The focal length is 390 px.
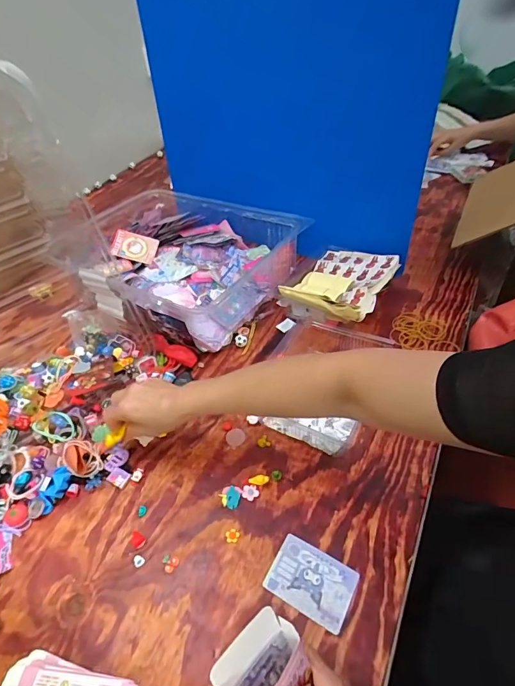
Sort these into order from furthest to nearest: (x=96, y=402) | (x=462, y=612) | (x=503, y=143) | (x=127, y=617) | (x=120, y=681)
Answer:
(x=503, y=143) > (x=96, y=402) > (x=462, y=612) > (x=127, y=617) > (x=120, y=681)

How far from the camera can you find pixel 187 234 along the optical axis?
32.90 inches

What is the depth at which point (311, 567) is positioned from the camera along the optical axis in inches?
17.12

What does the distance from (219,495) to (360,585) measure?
0.626ft

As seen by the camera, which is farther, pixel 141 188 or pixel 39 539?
pixel 141 188

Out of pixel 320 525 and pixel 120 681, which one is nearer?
pixel 120 681

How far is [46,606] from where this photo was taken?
0.43 m

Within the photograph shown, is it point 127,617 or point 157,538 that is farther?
point 157,538

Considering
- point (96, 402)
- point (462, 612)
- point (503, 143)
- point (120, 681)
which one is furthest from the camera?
point (503, 143)

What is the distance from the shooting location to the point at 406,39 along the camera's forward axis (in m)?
0.43

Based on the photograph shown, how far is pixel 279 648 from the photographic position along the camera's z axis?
327 millimetres

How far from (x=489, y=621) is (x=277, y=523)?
0.27m

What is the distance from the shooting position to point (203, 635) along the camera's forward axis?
1.311 feet

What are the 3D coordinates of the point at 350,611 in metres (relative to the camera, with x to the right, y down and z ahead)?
(0.096, 0.280, 0.405)

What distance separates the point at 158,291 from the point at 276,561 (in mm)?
499

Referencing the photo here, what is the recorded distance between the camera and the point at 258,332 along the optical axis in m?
0.72

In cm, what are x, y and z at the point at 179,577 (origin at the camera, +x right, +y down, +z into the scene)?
(-8.9, 26.6, 44.0)

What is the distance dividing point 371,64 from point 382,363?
341 mm

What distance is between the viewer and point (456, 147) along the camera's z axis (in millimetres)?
1172

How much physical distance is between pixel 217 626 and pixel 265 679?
101 mm

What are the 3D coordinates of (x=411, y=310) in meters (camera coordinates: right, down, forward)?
(0.286, -0.060, 0.721)

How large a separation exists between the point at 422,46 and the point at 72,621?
771 millimetres

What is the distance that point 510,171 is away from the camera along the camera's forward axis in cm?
82.7
